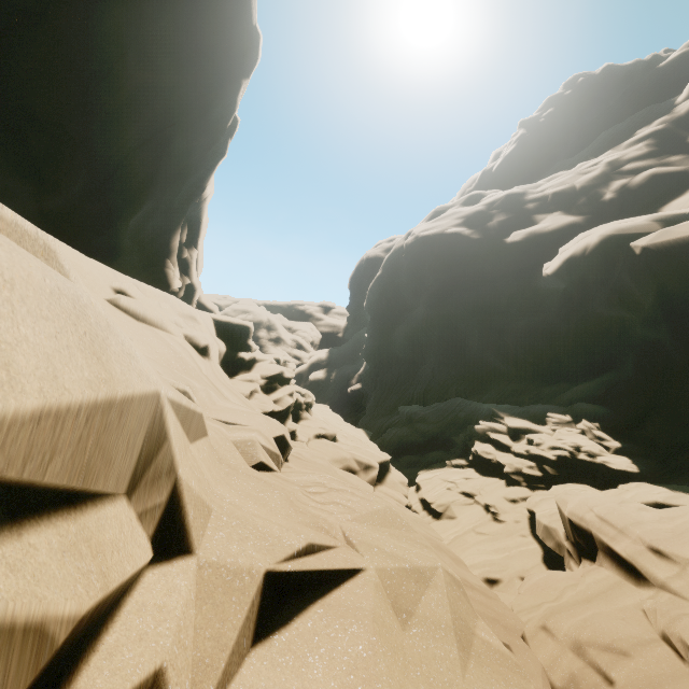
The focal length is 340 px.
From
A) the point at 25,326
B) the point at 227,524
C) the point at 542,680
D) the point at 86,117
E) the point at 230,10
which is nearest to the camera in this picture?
the point at 25,326

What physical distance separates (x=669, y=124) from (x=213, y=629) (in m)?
52.3

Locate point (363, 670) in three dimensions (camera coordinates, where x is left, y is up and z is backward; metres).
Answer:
(-0.09, -1.63, -1.72)

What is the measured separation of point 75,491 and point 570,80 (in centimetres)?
8397

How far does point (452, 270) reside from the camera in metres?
38.6

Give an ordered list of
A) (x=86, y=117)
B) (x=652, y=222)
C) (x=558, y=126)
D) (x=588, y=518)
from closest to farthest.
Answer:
(x=588, y=518), (x=86, y=117), (x=652, y=222), (x=558, y=126)

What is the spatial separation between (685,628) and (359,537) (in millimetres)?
8377

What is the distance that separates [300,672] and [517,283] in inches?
1368

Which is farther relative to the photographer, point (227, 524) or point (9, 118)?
point (9, 118)

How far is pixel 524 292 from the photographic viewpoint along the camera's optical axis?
3070 centimetres

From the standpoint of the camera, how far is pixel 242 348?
1152 centimetres

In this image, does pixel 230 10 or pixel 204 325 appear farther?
pixel 230 10

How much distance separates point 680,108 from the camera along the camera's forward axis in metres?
34.8

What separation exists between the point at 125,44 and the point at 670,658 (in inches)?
927

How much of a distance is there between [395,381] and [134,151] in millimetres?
38828

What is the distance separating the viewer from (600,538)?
9531mm

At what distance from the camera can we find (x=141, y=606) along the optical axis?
50.1 inches

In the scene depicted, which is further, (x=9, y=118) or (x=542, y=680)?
(x=9, y=118)

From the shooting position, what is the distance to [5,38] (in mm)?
10625

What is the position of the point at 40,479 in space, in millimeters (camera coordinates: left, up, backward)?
(630, -280, -713)

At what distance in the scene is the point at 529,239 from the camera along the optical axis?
108ft

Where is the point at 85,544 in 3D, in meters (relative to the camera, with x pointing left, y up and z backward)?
(0.68, -0.53, -0.91)

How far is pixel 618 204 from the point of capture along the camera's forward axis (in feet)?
103
